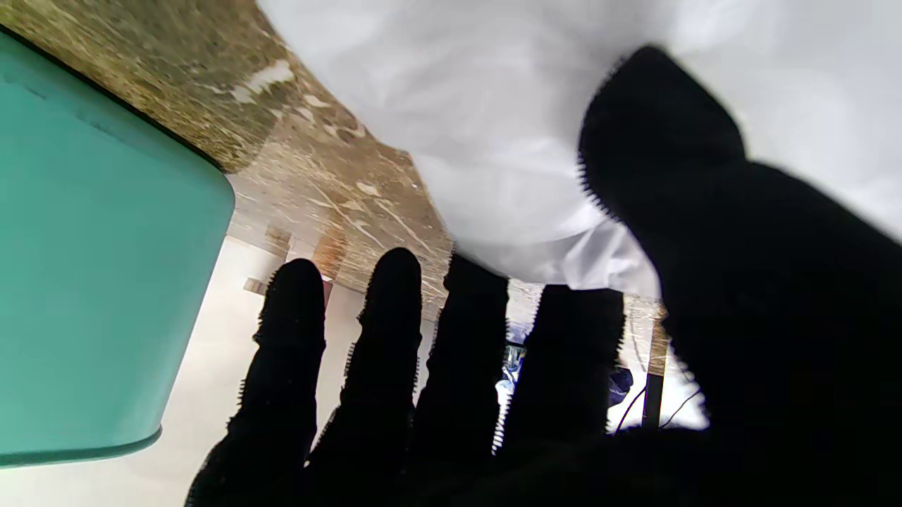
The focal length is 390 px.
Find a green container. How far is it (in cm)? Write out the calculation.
Position in the image: (117, 201)
Opposite edges: (116, 102), (116, 455)
Apparent span = 455 - 102 = 353 px
Actual span ≈ 16.0 cm
Distance = focal length · actual span / apparent span = 390 · 16.0 / 353 = 17.7 cm
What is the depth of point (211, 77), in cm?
13.7
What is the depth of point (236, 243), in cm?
56.4
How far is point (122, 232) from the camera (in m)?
0.173
